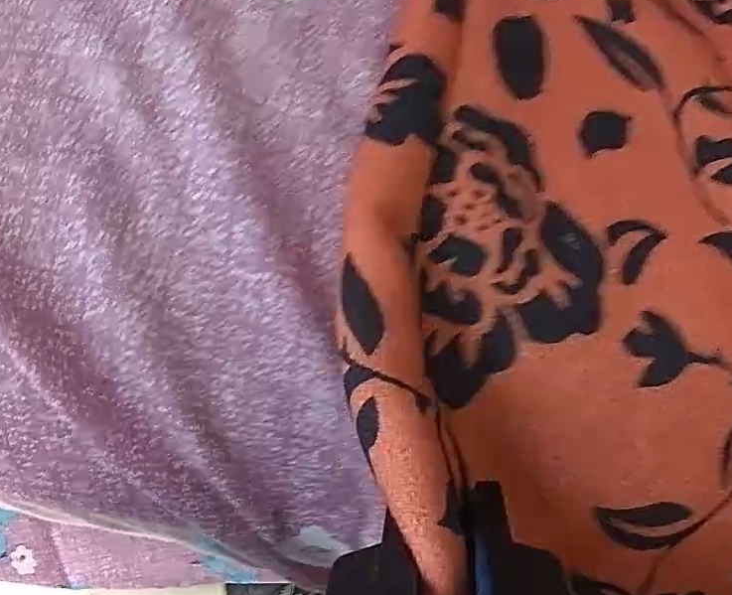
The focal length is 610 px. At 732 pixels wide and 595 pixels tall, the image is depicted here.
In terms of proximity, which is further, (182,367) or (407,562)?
(182,367)

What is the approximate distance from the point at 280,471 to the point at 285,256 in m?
0.047

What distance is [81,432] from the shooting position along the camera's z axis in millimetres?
119

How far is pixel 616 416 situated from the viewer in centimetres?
13.8

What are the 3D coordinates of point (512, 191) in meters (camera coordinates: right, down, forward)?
(0.035, -0.026, 0.143)

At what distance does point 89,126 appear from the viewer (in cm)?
12.8

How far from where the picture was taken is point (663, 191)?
0.503ft

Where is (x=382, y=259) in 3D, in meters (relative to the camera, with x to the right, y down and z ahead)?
(0.003, -0.008, 0.122)

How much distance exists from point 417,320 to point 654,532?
0.086 m

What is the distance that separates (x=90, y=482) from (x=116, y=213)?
60mm

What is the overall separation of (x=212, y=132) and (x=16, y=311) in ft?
0.194

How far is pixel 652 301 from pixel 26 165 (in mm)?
157

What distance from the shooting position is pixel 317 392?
0.128m

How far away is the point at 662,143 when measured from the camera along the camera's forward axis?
6.20 inches

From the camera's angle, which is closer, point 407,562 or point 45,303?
point 407,562

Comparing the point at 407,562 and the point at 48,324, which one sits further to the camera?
the point at 48,324

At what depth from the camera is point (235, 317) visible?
0.421ft

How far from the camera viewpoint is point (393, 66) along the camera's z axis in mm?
144

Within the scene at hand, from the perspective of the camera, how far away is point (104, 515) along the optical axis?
130mm

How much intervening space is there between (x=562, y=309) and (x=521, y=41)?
0.076 m

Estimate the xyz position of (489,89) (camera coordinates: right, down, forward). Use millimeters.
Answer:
(30, -54, 148)
